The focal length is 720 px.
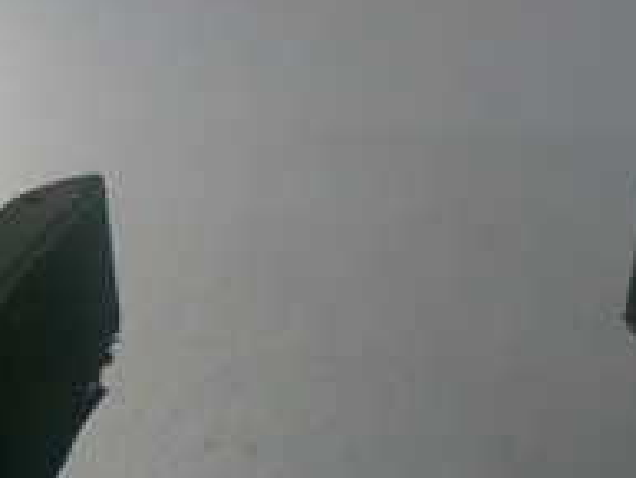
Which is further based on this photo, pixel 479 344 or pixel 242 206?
pixel 242 206

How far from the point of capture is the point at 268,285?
0.530ft

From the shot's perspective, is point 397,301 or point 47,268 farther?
point 397,301

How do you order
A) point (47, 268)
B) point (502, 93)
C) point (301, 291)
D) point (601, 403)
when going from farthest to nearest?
point (502, 93), point (301, 291), point (601, 403), point (47, 268)

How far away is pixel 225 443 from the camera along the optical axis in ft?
0.47

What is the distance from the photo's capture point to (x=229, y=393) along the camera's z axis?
14.9cm

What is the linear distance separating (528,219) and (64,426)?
0.11 metres

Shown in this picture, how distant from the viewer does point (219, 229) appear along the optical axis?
0.563 feet

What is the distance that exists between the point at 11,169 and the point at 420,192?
11.0 cm

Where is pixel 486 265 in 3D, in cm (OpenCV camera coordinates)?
(3.7, 0.6, 15.6)

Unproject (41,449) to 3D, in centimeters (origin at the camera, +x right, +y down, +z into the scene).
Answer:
(-3.0, 2.3, 7.8)

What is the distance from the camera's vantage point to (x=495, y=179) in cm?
16.8

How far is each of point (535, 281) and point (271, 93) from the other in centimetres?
8.7

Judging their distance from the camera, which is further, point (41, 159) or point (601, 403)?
point (41, 159)

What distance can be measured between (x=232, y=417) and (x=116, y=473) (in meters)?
0.03

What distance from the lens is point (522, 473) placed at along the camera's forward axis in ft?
0.43

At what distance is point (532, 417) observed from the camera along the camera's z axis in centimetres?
13.8

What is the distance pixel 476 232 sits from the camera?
0.528 feet

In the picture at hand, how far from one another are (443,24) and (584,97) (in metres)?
0.04

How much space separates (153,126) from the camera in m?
0.19

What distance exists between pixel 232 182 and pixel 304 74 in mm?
40

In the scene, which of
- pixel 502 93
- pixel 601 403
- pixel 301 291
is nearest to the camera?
pixel 601 403

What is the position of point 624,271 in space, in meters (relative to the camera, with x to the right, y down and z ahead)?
(0.065, 0.007, 0.151)
